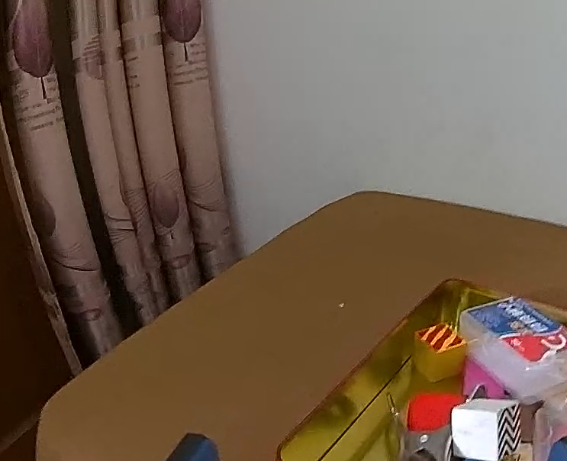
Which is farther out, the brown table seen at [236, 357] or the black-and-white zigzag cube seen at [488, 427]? the brown table
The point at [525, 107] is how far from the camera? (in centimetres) about 60 centimetres
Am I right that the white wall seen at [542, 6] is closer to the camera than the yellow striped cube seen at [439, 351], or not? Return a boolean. false
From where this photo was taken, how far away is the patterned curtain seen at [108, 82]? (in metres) about 0.78 metres
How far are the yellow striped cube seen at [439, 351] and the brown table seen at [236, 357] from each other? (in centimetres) about 18 centimetres
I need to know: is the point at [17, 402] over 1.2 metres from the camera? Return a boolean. false
